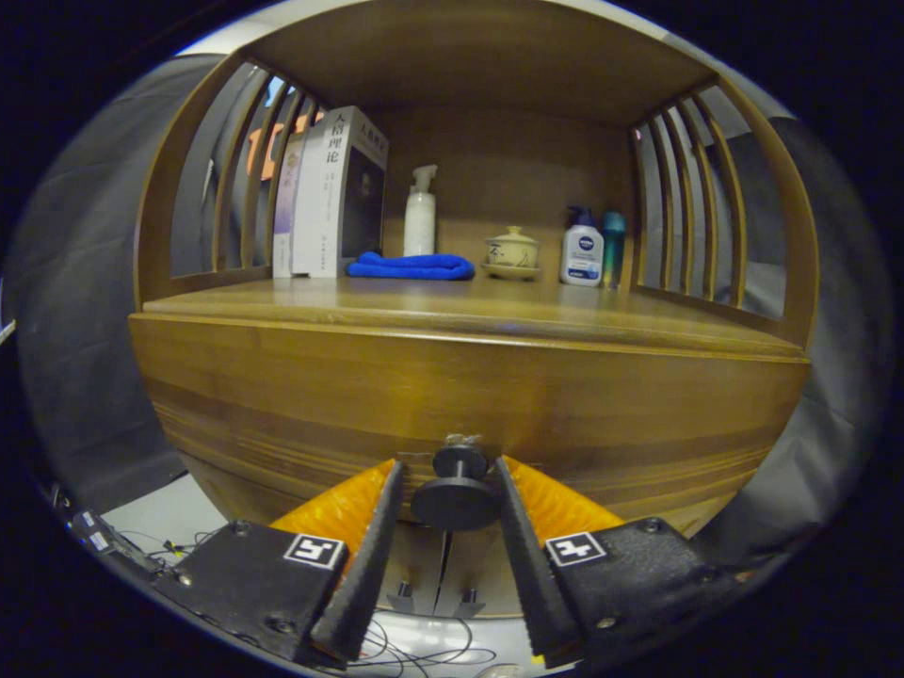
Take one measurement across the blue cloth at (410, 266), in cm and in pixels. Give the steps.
Physical size ≈ 14.2 cm
Opposite edges: (348, 265), (474, 268)
Apparent size = √((474 − 348)² + (268 − 265)²) = 126 px
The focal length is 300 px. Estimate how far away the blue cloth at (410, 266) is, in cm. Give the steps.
Distance = focal length × physical size / apparent size = 300 × 14.2 / 126 = 33.8 cm
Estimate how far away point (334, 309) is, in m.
0.136
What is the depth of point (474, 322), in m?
0.128
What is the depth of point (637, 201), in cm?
37.3
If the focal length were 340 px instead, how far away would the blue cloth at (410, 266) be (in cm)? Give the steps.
Distance = focal length × physical size / apparent size = 340 × 14.2 / 126 = 38.3 cm
